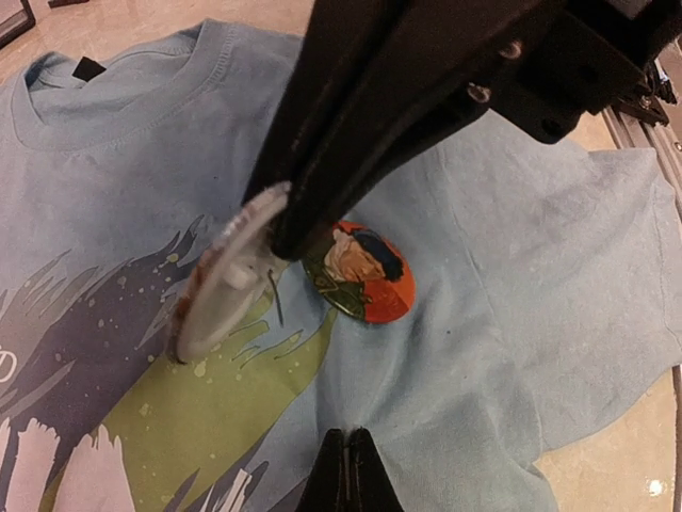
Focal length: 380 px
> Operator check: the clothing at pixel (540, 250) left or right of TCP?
Right, as far as I can tell.
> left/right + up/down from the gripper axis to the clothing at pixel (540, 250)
The alignment correction needed for the clothing at pixel (540, 250) in the gripper frame is 86 mm right and 24 mm up.
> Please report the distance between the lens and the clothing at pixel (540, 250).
The camera is 150 mm from the clothing at pixel (540, 250).
